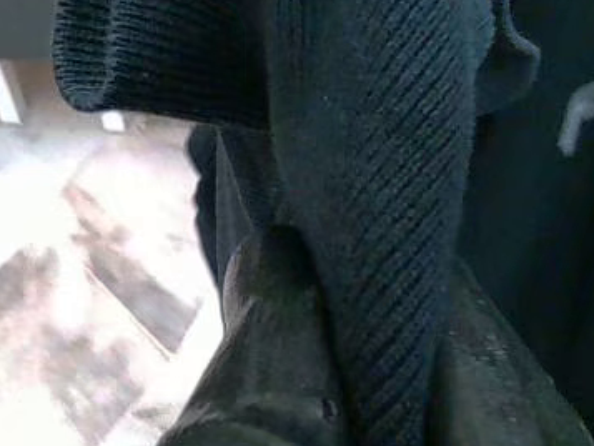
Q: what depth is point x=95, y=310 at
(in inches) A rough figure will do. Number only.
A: 37
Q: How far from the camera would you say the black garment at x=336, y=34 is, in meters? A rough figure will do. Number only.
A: 0.06
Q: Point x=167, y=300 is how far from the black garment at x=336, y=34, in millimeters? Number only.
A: 912
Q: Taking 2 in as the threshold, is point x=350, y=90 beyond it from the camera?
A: Yes.
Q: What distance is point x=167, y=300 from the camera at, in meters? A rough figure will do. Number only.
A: 0.95
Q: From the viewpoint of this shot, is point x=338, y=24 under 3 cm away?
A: No.
